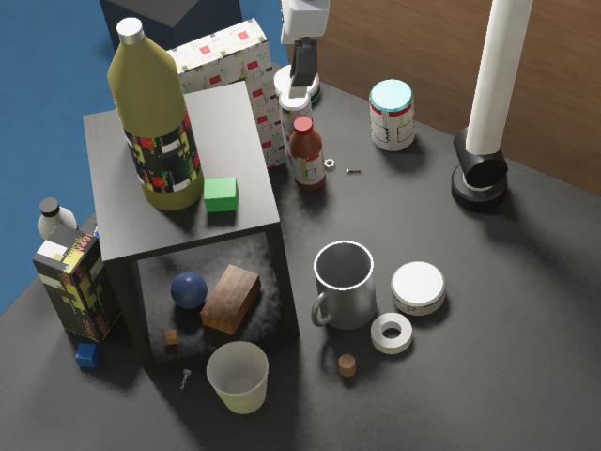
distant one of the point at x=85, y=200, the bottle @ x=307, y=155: point at x=85, y=200
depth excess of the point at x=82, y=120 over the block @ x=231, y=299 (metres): 1.62
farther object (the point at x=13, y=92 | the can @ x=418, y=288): point at x=13, y=92
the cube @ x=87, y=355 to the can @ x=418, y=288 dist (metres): 0.53
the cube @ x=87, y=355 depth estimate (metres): 1.89
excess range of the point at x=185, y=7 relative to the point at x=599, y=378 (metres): 1.51
